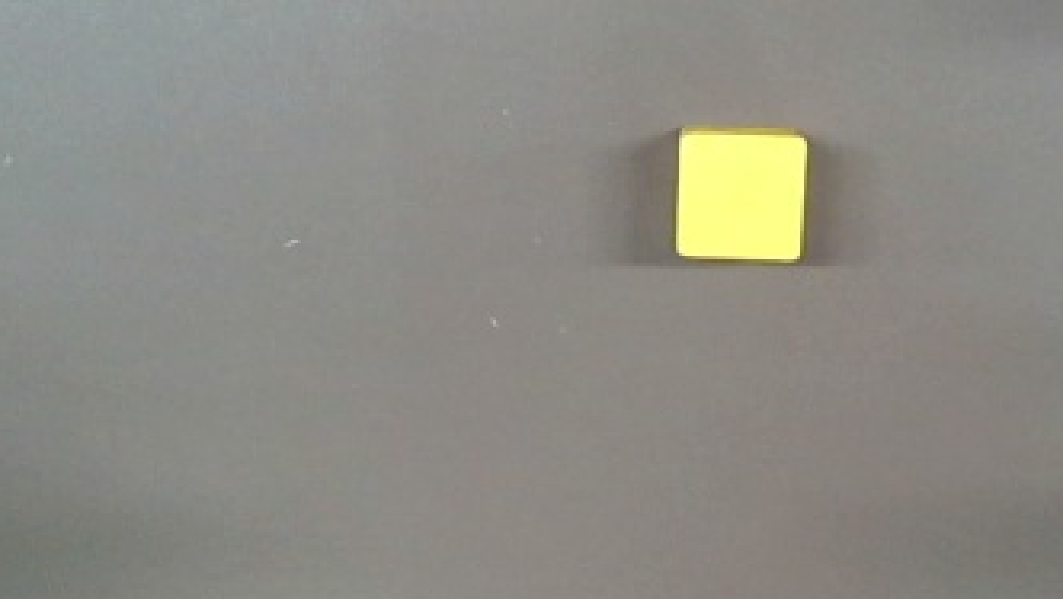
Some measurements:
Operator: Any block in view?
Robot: Yep
